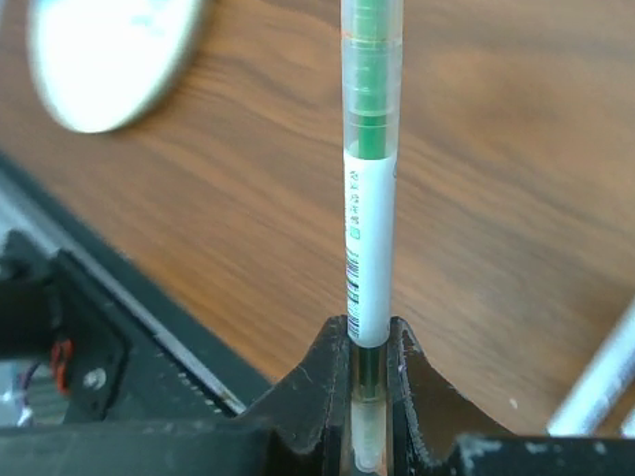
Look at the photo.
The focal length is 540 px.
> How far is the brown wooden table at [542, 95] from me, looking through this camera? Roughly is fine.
Maybe 22cm.
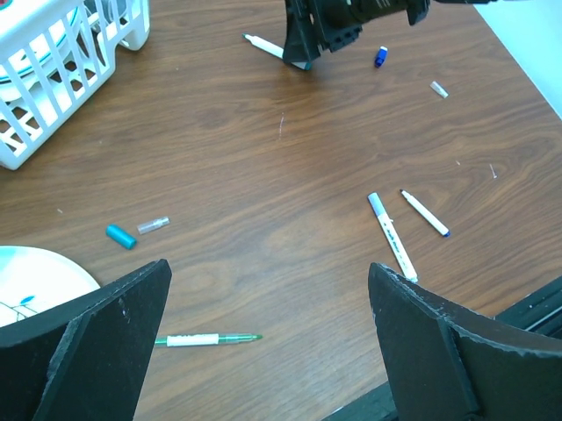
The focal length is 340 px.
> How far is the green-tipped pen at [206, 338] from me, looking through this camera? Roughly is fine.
Maybe 33cm.
